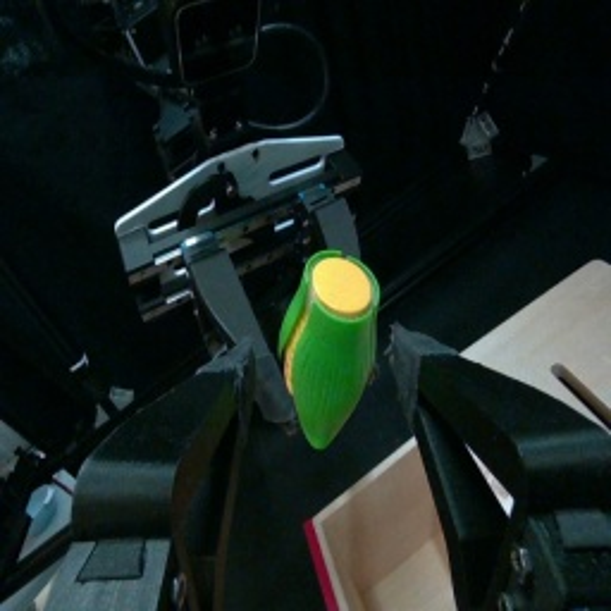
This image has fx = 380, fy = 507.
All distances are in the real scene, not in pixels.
How far is it from the spot at pixel <540, 325> over to the spot at pixel <411, 165>? Use a full sentence.

Going straight from the spot at pixel <540, 325> to the spot at pixel <411, 165> covers 44 cm.

Relative to the camera, is the spot at pixel <540, 325> nearer than the spot at pixel <511, 110>? Yes or no?

yes

Checking: how far is the spot at pixel <270, 557> from my camera right now? Use a full sentence.

The camera sees the spot at pixel <270, 557> at a depth of 35 cm.

The spot at pixel <411, 165> is how far from the camera? Use a full sentence.

The camera sees the spot at pixel <411, 165> at a depth of 64 cm.

Need to know if the spot at pixel <402, 256> is further from the camera than the spot at pixel <292, 576>. Yes or no?

yes

Along the viewing direction, how far away is the spot at pixel <316, 531>? Use a full sentence.

Along the camera's viewing axis, the spot at pixel <316, 531> is 24 cm out.

